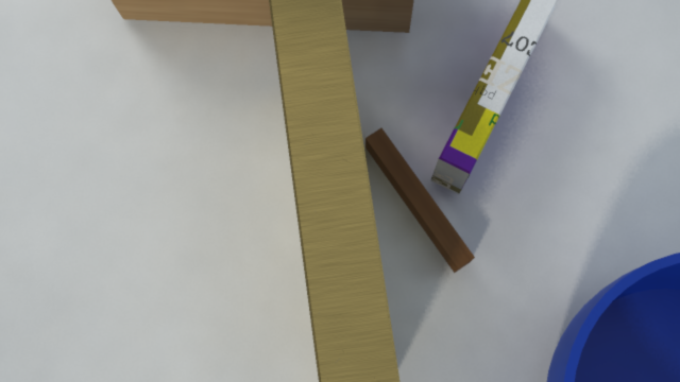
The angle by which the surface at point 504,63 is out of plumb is 90 degrees.
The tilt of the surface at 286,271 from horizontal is 0 degrees.
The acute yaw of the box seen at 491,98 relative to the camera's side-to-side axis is 62 degrees.
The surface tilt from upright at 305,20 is 90 degrees.
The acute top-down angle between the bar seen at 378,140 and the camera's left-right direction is 56 degrees.
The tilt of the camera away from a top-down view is 13 degrees.
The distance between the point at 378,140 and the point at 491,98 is 0.05 m.
